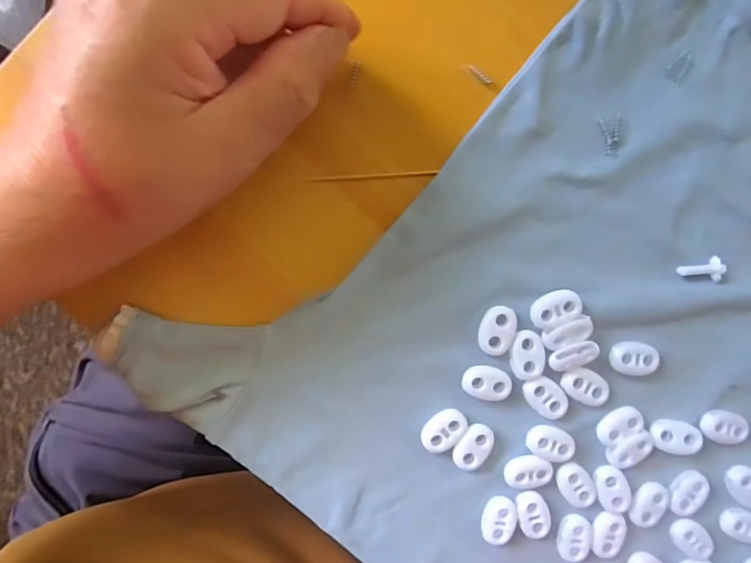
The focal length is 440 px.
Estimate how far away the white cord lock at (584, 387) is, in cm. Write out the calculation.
Edges: (562, 374), (608, 398)
Actual size: about 2.3 cm
Size in the image = sqrt((608 - 562)^2 + (398 - 374)^2) = 52 px
Distance from the camera = focal length * actual size / size in the image = 440 * 2.3 / 52 = 19.5 cm
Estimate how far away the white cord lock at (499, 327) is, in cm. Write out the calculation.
Edges: (497, 305), (497, 356)
Actual size: about 2.2 cm
Size in the image = 356 - 305 = 51 px
Distance from the camera = focal length * actual size / size in the image = 440 * 2.2 / 51 = 19.0 cm
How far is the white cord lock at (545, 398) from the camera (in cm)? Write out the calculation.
Edges: (527, 381), (561, 417)
Actual size: about 2.2 cm
Size in the image = sqrt((561 - 527)^2 + (417 - 381)^2) = 50 px
Distance from the camera = focal length * actual size / size in the image = 440 * 2.2 / 50 = 19.4 cm
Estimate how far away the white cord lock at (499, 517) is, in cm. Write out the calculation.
Edges: (499, 495), (499, 545)
Actual size: about 2.3 cm
Size in the image = 545 - 495 = 50 px
Distance from the camera = focal length * actual size / size in the image = 440 * 2.3 / 50 = 20.2 cm
